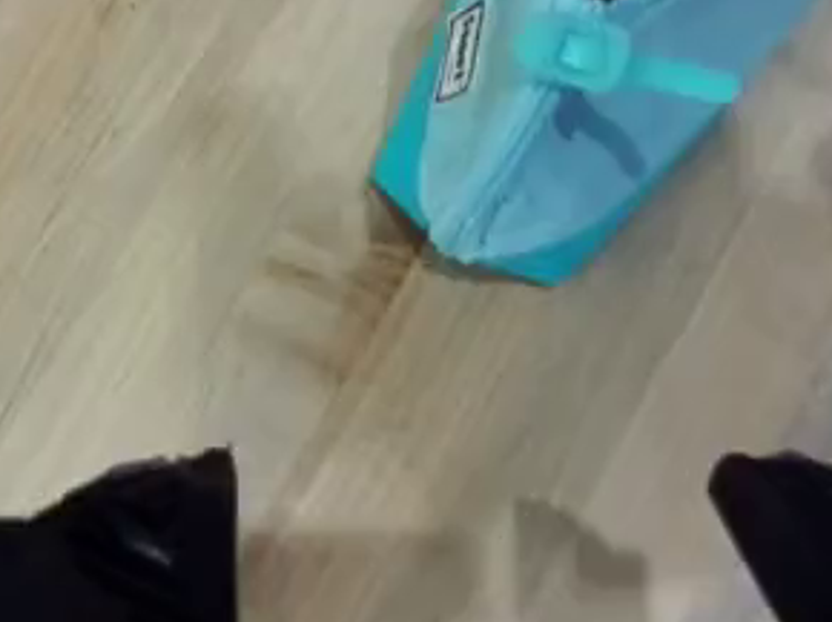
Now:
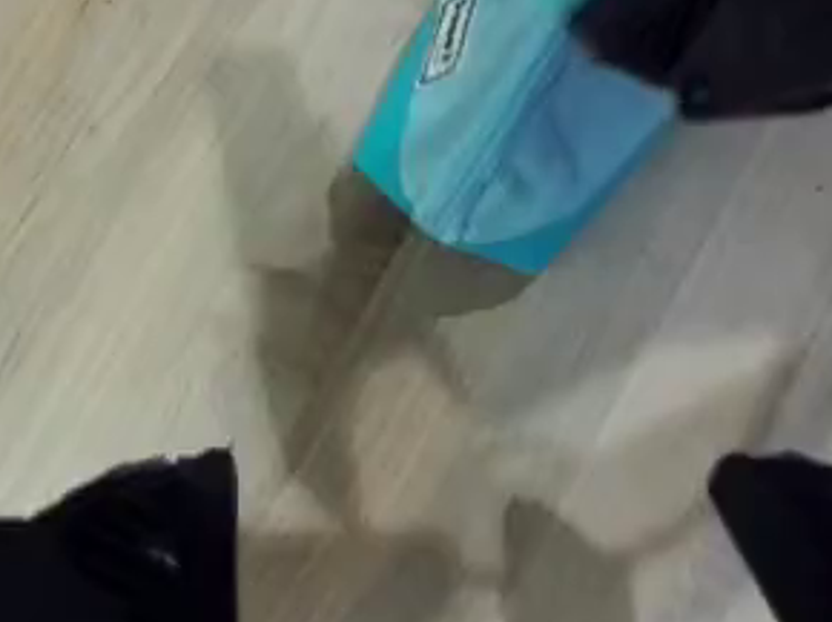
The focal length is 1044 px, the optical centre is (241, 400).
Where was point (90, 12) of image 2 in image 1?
[113, 16]
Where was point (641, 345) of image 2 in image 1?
[667, 344]
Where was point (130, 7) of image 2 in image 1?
[153, 10]
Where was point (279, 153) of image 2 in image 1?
[302, 154]
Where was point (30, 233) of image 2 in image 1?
[54, 236]
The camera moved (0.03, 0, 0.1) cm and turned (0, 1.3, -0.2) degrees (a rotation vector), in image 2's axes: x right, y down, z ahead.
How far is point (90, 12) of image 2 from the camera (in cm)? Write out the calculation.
In image 1: (113, 16)
Lens distortion: small
Without the rotation = (113, 16) rotated by (0, -1.3, 0.2) degrees = (90, 14)
Parallax in y = 14 − 12 = 2 px, too small to triangulate
Depth ≈ 38.3 cm
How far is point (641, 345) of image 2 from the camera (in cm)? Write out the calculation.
In image 1: (667, 344)
Lens distortion: small
Without the rotation = (667, 344) rotated by (0, -1.3, 0.2) degrees = (640, 346)
Parallax in x = 640 − 641 = -1 px, too small to triangulate
Depth ≈ 36.2 cm
